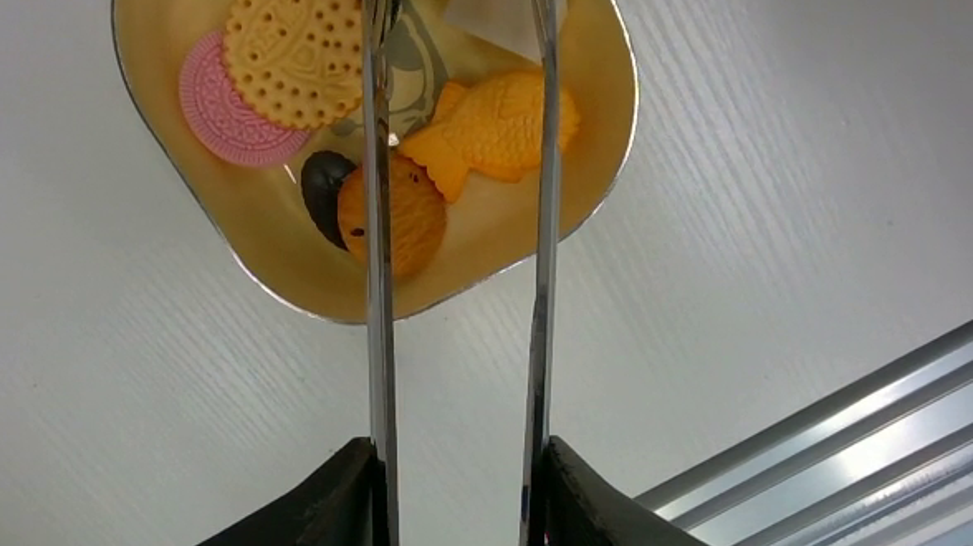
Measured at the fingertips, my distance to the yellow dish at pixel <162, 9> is 16.7cm.
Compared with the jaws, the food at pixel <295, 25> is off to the left.
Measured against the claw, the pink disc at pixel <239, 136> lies left.
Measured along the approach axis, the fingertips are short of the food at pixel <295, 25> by 12.7cm.
